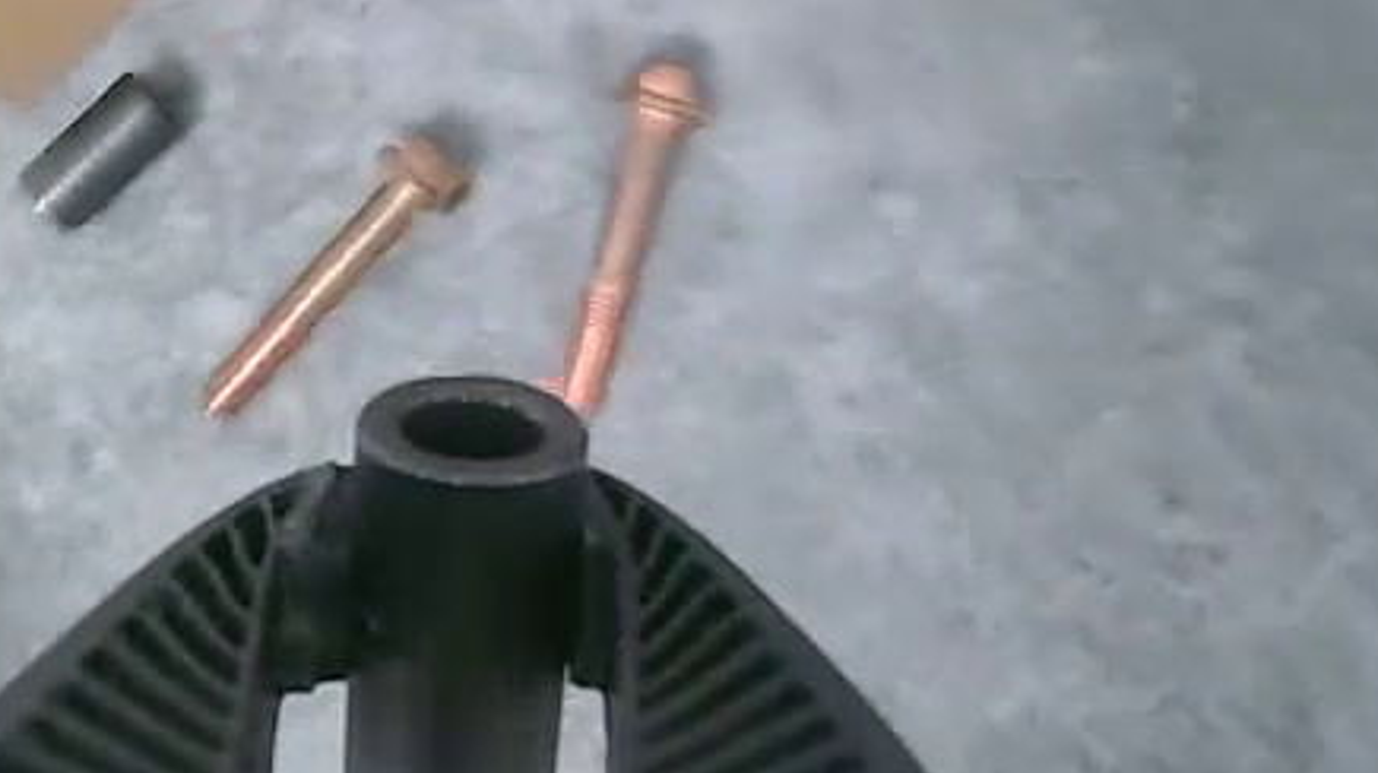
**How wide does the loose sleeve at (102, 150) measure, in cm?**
1.7 centimetres

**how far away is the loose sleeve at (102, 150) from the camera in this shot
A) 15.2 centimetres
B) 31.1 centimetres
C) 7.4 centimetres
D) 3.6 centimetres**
B

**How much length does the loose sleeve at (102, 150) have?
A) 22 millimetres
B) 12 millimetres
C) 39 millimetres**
C

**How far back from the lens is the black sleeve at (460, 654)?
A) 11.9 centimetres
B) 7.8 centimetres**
A

